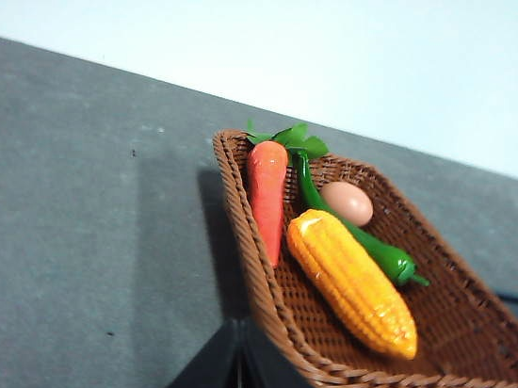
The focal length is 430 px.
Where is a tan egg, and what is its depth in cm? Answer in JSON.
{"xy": [347, 202], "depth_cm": 42.1}
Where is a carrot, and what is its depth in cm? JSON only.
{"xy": [267, 192], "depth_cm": 36.6}
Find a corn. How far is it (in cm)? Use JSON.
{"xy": [352, 282], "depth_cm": 29.5}
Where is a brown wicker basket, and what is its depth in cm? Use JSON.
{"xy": [459, 310], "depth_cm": 32.5}
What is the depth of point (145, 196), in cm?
39.4
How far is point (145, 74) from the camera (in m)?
0.685
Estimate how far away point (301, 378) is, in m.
0.087
